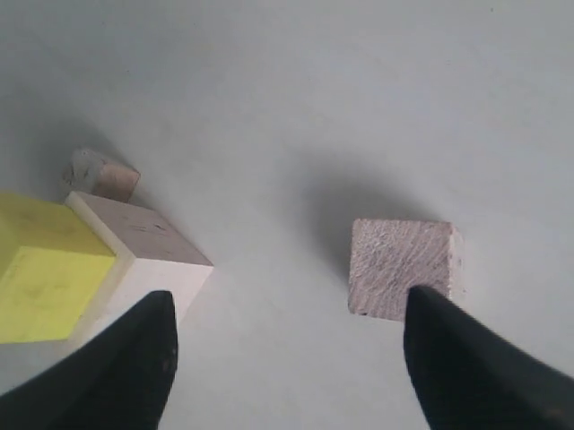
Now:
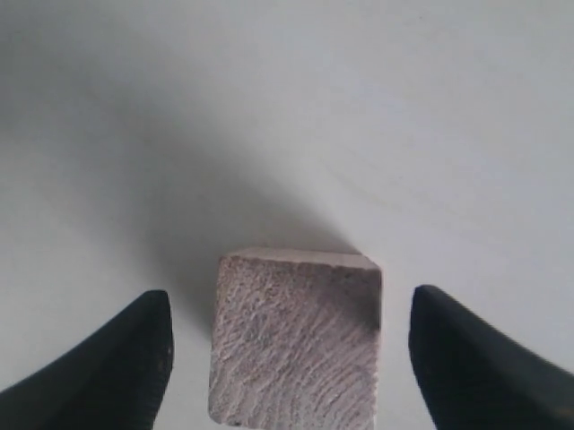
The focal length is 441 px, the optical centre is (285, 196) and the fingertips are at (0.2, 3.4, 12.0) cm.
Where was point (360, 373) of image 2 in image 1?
[439, 284]
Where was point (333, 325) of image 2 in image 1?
[421, 256]
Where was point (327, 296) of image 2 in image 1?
[417, 239]
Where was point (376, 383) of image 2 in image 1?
[449, 291]
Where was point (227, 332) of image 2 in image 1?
[358, 261]
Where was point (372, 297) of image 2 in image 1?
[446, 239]
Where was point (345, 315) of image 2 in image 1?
[429, 250]
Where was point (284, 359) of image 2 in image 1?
[392, 276]
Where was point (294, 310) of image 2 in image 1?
[397, 248]
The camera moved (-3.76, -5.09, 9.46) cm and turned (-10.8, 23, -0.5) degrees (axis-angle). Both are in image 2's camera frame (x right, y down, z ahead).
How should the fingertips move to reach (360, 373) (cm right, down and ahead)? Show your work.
In image 1: (439, 284)
Lens distortion: small
With the camera's turn undone = (439, 284) rotated by (10.8, -23, 0.5) degrees = (254, 197)
Shift in y = 197 - 373 = -176 px
Pixels from centre = 197 - 196 = 1 px
Depth = (focal length · move down - pixels from centre · move ahead) / shift = (441 · (-5.09) - 1 · 9.46) / (-176) = (-2244.69 - 9.46) / (-176) = -2254.15 / (-176) = 12.8 cm
Right of the camera = (x - centre x) · depth / focal length = (360 - 285) · 12.8 / 441 = 2.2 cm
Down from the camera = (y - centre y) · depth / focal length = (373 - 196) · 12.8 / 441 = 5.1 cm
From the fingertips = (right, down, depth) - fingertips = (2.2, 5.1, 12.8) - (0.2, 3.4, 12.0) = (2.0, 1.7, 0.8) cm
Between the fingers? no
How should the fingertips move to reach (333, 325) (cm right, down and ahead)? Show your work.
In image 1: (421, 256)
Lens distortion: small
With the camera's turn undone = (421, 256) rotated by (10.8, -23, 0.5) degrees = (239, 171)
Shift in y = 171 - 325 = -154 px
Pixels from centre = 171 - 196 = -25 px
Depth = (focal length · move down - pixels from centre · move ahead) / shift = (441 · (-5.09) - (-25) · 9.46) / (-154) = (-2244.69 - (-236.5)) / (-154) = -2008.19 / (-154) = 13.0 cm
Right of the camera = (x - centre x) · depth / focal length = (333 - 285) · 13.0 / 441 = 1.4 cm
Down from the camera = (y - centre y) · depth / focal length = (325 - 196) · 13.0 / 441 = 3.8 cm
From the fingertips = (right, down, depth) - fingertips = (1.4, 3.8, 13.0) - (0.2, 3.4, 12.0) = (1.2, 0.4, 1.0) cm
Between the fingers? maybe
